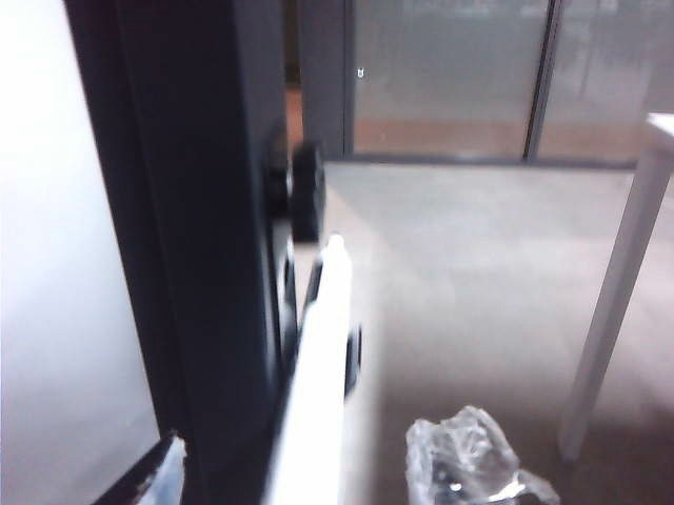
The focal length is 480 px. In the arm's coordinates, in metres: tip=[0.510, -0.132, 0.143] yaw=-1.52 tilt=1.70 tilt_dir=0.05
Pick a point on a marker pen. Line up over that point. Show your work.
Marker pen: at (321, 359)
Going straight down, the gripper lands at: (299, 469)
Error right in the image ≈ 0.003 m
Error up in the image ≈ 0.032 m
Image right, in the arm's axes = (cos(yaw), sin(yaw)) = (cos(-1.52), sin(-1.52)) = (0.051, -0.999)
Image up, in the arm's axes = (-sin(yaw), cos(yaw)) = (0.999, 0.051)
Move = error right × image right + error up × image up = 0.003 × (0.051, -0.999) + 0.032 × (0.999, 0.051) = (0.032, -0.001) m
Goal = tip + move = (0.510, -0.132) + (0.032, -0.001) = (0.542, -0.133) m
Length of the move = √(0.032² + (-0.001)²) = 0.032 m
Lined up to begin with (within 0.02 m)? 0.032 ≥ 0.02, so no
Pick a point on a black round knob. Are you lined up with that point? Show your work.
Black round knob: at (306, 195)
Going straight down, the gripper lands at: (299, 469)
Error right in the image ≈ 0.001 m
Error up in the image ≈ 0.025 m
Image right, in the arm's axes = (cos(yaw), sin(yaw)) = (cos(-1.52), sin(-1.52)) = (0.051, -0.999)
Image up, in the arm's axes = (-sin(yaw), cos(yaw)) = (0.999, 0.051)
Move = error right × image right + error up × image up = 0.001 × (0.051, -0.999) + 0.025 × (0.999, 0.051) = (0.025, 0.000) m
Goal = tip + move = (0.510, -0.132) + (0.025, 0.000) = (0.535, -0.132) m
Length of the move = √(0.025² + 0.000²) = 0.025 m
Lined up (within 0.02 m)? 0.025 ≥ 0.02, so no
